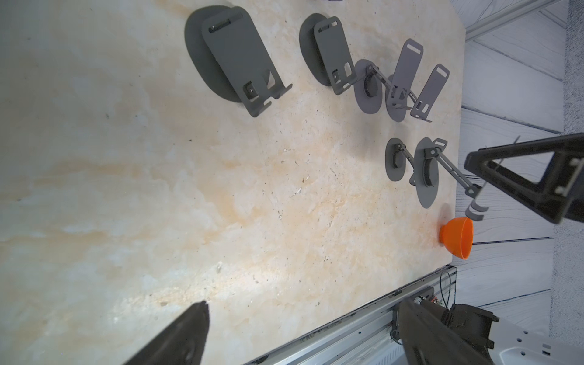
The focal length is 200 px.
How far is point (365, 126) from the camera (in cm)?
35.0
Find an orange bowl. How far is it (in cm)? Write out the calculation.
Position in the image: (457, 233)
Edge pixels: (453, 254), (459, 217)
Apparent span = sqrt((459 - 453)**2 + (254 - 217)**2) = 37 px
True span ~ 9.6 cm
Distance = focal length * true span / apparent span = 200 * 9.6 / 37 = 51.9 cm
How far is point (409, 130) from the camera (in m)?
0.445
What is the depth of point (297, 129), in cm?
26.5
